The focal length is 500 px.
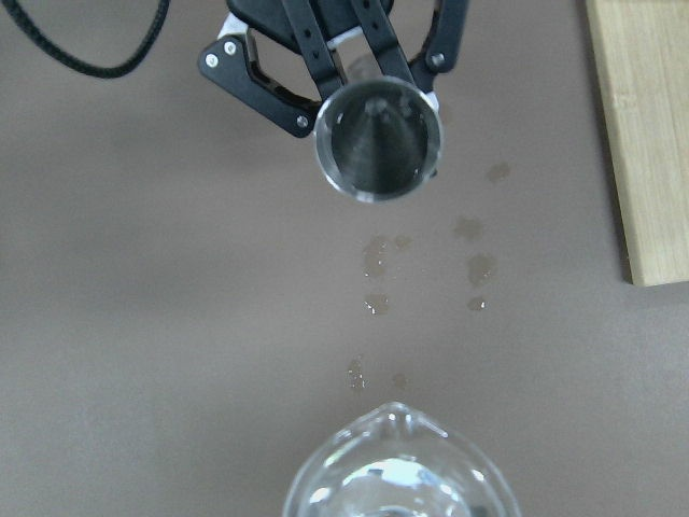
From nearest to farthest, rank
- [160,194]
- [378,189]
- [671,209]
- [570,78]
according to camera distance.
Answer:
[378,189], [671,209], [570,78], [160,194]

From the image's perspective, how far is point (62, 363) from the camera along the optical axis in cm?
45.6

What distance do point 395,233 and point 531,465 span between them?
0.217 metres

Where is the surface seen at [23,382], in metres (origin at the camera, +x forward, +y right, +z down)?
(0.461, -0.300, 0.117)

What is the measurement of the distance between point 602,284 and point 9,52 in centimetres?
57.2

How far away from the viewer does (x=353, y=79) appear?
21.4cm

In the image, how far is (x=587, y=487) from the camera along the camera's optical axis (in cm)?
39.2

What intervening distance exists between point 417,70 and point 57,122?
392mm

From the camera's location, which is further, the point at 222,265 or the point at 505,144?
the point at 222,265

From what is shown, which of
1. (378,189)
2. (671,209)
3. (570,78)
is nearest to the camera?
(378,189)

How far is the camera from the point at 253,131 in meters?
0.437

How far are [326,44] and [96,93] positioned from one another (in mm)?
346

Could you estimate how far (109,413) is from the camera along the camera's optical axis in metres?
0.449

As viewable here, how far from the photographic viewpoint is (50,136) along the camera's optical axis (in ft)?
1.520

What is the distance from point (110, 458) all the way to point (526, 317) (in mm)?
385

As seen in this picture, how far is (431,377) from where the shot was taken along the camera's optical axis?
411 mm

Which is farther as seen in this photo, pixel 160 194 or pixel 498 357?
pixel 160 194

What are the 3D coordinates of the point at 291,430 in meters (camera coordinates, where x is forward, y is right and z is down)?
(0.426, -0.047, 0.148)

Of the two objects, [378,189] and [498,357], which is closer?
[378,189]

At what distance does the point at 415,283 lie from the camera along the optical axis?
0.415 meters

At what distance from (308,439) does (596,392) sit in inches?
9.35

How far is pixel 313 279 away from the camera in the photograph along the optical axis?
426 mm

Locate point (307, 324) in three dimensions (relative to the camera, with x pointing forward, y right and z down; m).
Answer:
(0.426, -0.033, 0.058)
